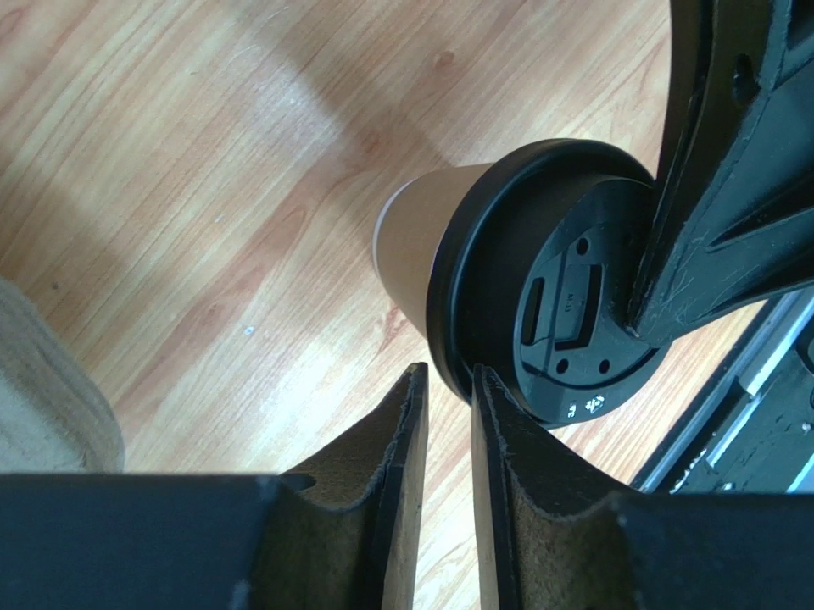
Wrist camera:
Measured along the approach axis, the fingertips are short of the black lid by 1.7 centimetres.
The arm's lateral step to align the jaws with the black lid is 2.2 centimetres right.
